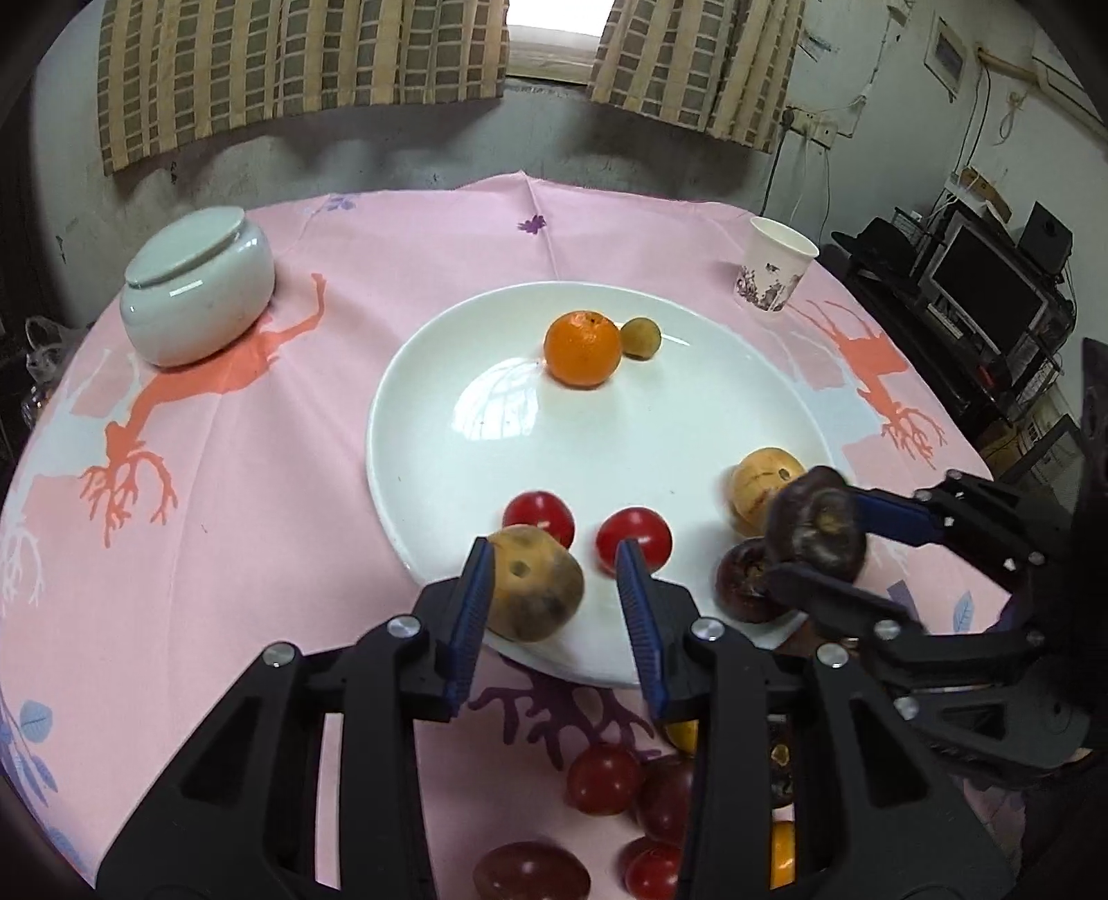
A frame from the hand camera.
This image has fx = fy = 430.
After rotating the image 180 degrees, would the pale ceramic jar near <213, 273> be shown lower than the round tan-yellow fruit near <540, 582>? Yes.
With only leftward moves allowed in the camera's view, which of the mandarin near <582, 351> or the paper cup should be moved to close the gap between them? The paper cup.
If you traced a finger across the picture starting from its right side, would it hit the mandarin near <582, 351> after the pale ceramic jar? No.
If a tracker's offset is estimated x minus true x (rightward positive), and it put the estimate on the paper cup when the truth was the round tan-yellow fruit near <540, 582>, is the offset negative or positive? Positive.
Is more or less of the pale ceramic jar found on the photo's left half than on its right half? More.
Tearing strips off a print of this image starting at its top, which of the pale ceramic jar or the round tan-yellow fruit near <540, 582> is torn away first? The pale ceramic jar.
